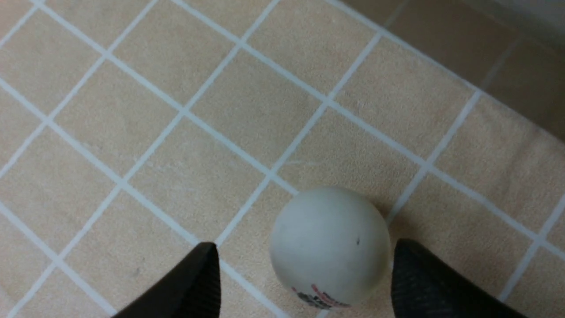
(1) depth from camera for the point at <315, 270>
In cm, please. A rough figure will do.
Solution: Looks like 12 cm.
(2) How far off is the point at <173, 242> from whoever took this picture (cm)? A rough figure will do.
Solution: Roughly 16 cm.
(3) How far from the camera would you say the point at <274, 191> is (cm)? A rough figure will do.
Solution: About 16 cm.
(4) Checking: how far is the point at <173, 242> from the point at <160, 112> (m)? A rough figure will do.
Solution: Somewhere around 0.06 m.
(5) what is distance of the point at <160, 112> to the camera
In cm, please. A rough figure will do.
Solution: That's 17 cm.
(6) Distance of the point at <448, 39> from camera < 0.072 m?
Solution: no
